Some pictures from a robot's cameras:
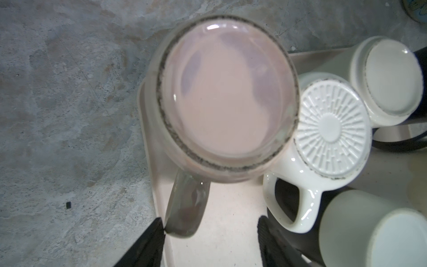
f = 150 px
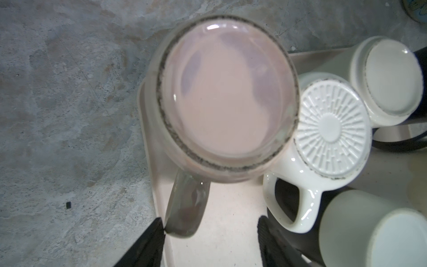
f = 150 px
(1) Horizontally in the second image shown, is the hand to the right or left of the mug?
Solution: left
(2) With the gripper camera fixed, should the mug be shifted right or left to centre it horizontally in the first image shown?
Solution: left
